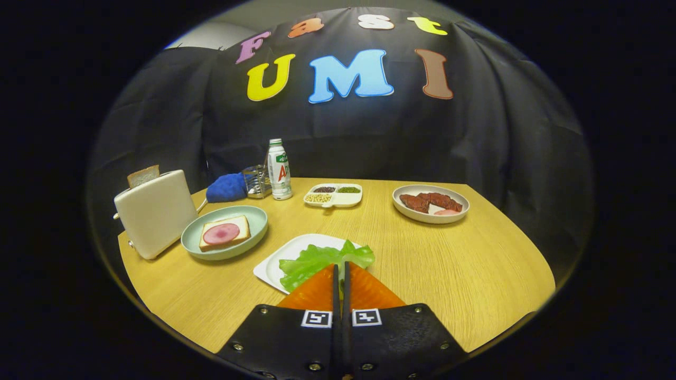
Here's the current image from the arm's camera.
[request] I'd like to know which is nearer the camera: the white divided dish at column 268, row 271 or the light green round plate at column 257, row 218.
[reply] white divided dish
